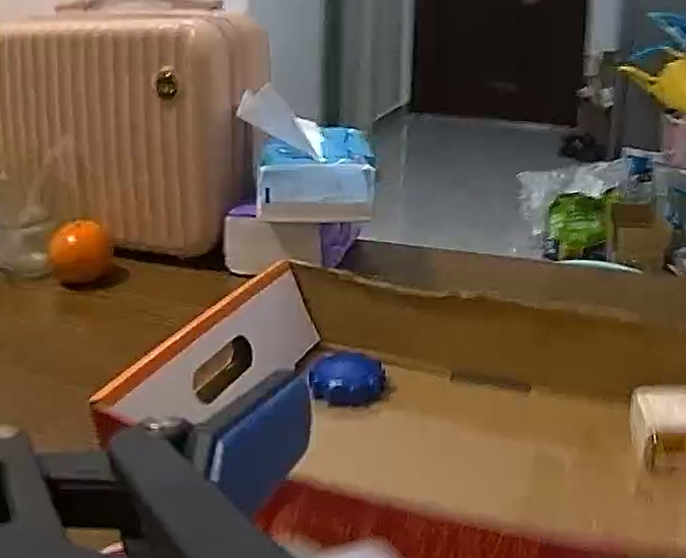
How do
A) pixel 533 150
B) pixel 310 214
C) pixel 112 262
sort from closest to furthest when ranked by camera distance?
pixel 310 214 < pixel 112 262 < pixel 533 150

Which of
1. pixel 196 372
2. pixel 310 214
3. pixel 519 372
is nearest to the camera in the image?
pixel 196 372

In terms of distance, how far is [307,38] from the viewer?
347.6cm

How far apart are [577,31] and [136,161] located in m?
4.303

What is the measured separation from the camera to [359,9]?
407.1 cm

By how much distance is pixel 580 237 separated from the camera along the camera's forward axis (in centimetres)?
255.1

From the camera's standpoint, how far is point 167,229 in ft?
2.368

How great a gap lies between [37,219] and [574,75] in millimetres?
4370

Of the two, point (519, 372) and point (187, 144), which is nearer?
point (519, 372)

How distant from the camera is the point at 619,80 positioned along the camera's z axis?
2961 millimetres

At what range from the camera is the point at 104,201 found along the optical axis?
0.733 m

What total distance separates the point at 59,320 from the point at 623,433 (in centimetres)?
46.3

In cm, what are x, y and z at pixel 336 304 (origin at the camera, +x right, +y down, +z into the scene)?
(-0.5, 1.9, 55.9)

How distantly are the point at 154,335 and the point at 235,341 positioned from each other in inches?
4.96

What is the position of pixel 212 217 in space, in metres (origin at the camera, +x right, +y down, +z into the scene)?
(-0.124, -0.056, 0.710)

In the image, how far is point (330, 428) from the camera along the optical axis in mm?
484

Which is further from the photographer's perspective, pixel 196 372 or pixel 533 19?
pixel 533 19

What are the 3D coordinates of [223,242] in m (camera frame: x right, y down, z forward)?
(-0.123, -0.035, 0.767)

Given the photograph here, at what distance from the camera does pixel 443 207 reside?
337.5cm

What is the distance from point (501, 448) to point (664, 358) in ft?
0.407

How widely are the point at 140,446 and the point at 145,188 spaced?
0.649 meters

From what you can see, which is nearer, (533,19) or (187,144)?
(187,144)

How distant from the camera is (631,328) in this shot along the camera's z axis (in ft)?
1.531
